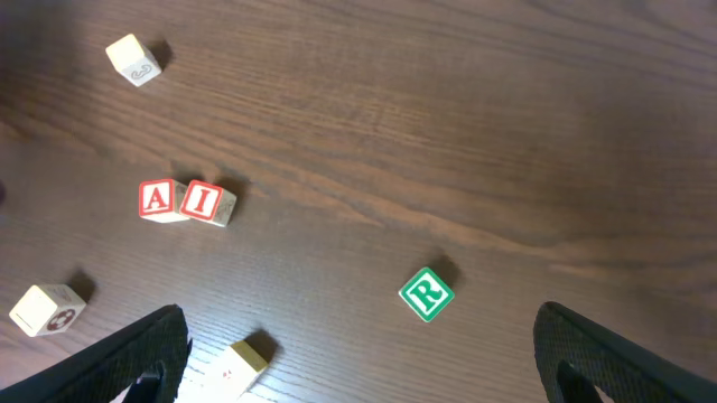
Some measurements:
From the camera, how far is the point at column 410, row 292 in cm? Just the number.
27.0

Say the depth of the point at column 430, row 105. (Unit: cm) Just the number.
33.5

For this image, is the camera closer to the point at column 539, row 274 or not, when compared with the point at column 298, row 73?
Yes.

What depth does the camera see the point at column 514, row 139 at in cm? Just the number.
32.2

For this image, determine the depth of the point at column 127, row 83. (Unit: cm) Just the number.
36.5

What's the 3D distance the point at column 298, row 73 to the point at column 368, row 109 in cm? Just the number.
7.9

